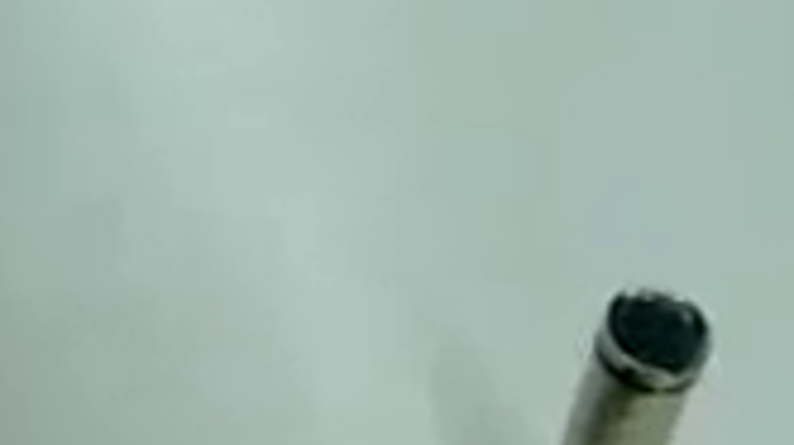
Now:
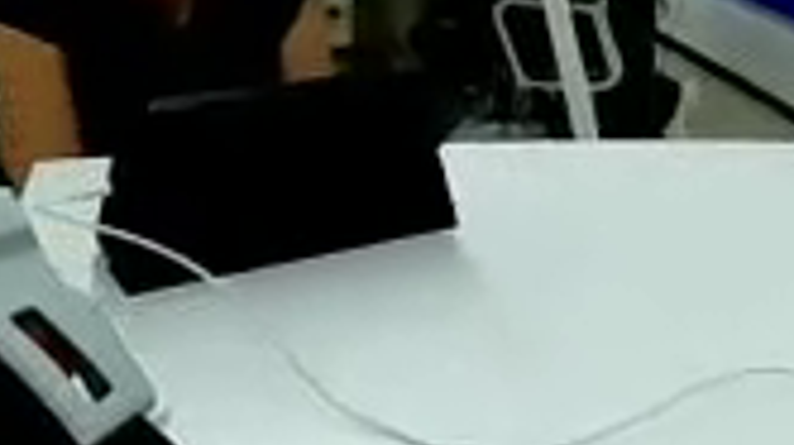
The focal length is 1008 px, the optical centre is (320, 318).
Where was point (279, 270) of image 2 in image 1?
out of view
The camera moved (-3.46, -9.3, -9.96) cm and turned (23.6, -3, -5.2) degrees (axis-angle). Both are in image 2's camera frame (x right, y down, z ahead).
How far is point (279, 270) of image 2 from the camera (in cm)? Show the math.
Match in image 1: out of view, so can't triangulate
Estimated depth ≈ 61.0 cm
